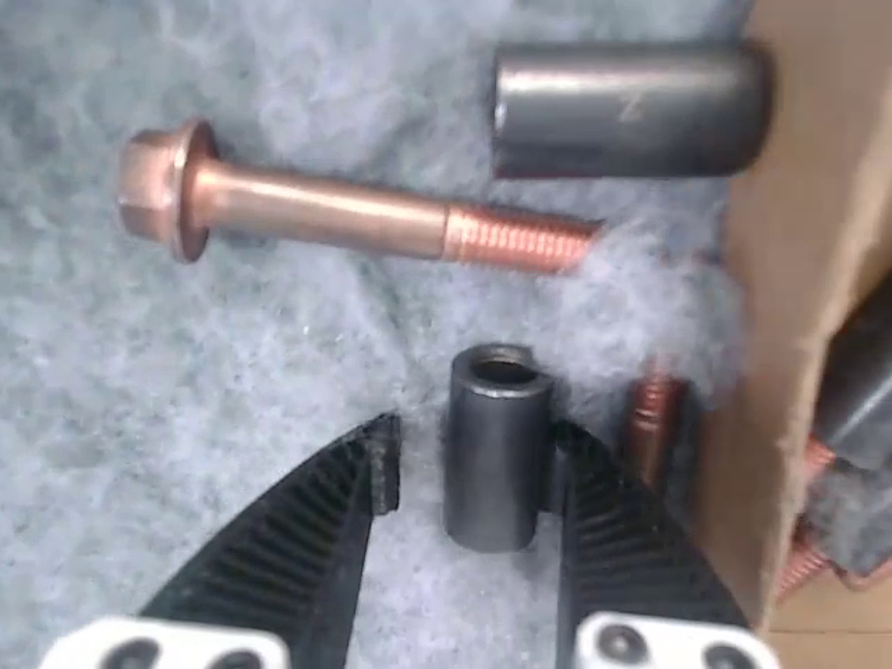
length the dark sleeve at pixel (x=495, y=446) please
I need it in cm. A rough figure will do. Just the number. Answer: 4
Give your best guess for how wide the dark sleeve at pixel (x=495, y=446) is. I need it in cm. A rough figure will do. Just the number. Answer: 2
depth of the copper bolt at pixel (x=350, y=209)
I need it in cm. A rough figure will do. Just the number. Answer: 10
